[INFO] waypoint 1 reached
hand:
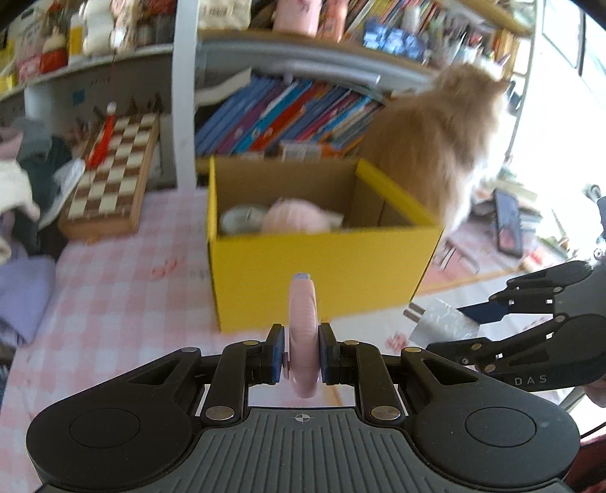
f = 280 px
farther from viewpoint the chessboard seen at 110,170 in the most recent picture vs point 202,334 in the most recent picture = the chessboard seen at 110,170 in the most recent picture
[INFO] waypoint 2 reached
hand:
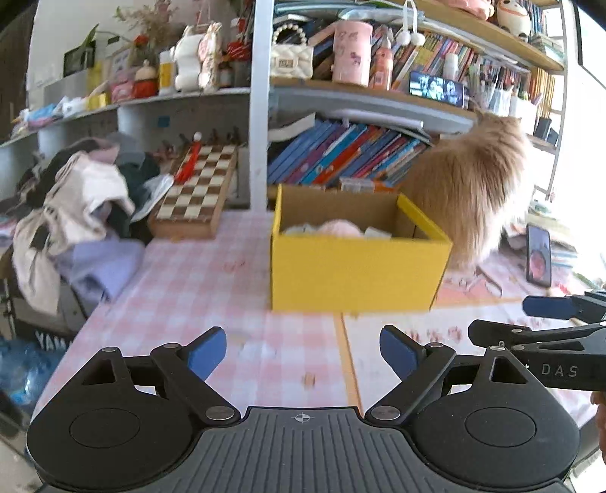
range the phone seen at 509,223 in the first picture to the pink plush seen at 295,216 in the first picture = 51 cm
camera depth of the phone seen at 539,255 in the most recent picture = 49 cm
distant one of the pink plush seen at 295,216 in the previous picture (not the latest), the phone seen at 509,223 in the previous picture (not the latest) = the phone
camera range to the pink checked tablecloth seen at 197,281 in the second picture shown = 42 cm
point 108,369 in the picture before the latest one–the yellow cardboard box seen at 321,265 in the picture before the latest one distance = 24 cm
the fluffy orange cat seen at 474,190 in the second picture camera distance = 45 cm
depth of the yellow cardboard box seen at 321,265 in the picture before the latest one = 25 cm
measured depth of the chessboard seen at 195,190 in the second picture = 56 cm
